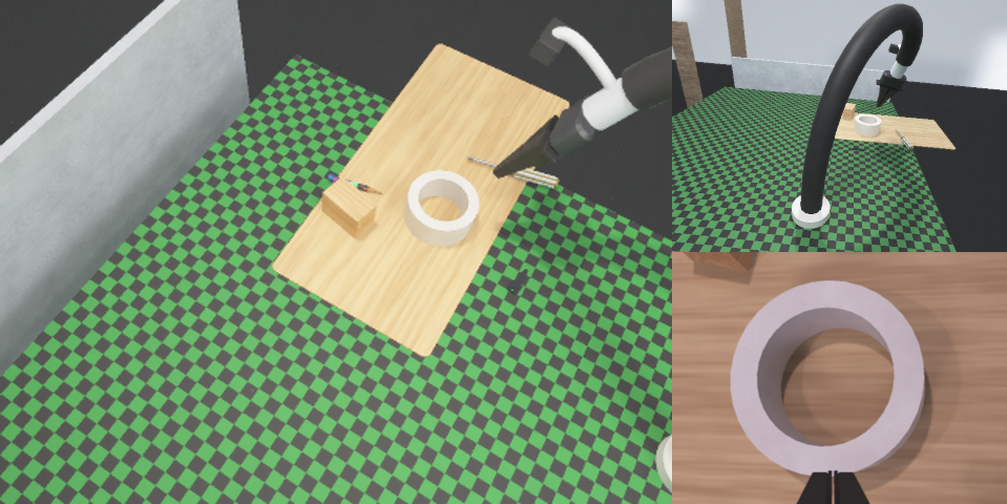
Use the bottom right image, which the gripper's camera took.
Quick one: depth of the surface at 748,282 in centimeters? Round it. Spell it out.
thirty-five centimetres
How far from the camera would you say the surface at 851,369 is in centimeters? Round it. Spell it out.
thirty-three centimetres
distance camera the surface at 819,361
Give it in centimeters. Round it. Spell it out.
thirty-three centimetres
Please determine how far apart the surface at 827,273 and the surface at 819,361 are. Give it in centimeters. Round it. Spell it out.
six centimetres
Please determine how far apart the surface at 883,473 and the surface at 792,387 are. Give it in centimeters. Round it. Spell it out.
eight centimetres
